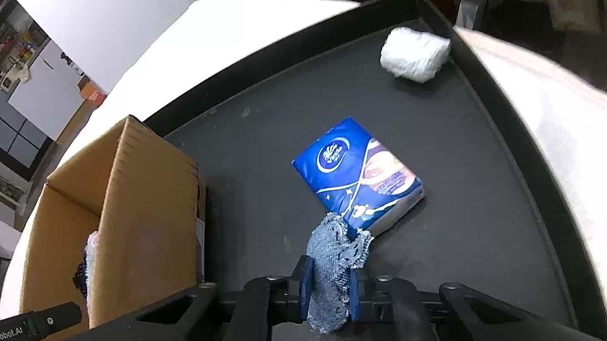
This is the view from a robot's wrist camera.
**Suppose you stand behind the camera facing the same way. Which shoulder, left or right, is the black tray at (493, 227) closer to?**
right

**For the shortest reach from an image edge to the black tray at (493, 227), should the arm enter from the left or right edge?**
right

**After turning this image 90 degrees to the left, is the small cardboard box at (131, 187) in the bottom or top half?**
bottom

